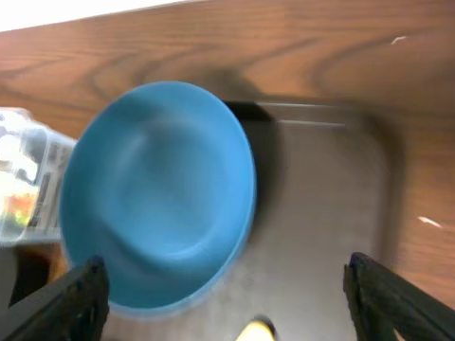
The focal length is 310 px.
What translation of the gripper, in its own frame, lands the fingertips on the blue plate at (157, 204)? Left: 6.6 centimetres, then down: 9.2 centimetres, then forward: 19.9 centimetres
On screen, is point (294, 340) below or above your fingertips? Below
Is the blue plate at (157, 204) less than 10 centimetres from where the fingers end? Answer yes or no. No
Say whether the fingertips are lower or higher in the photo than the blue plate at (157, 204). Lower
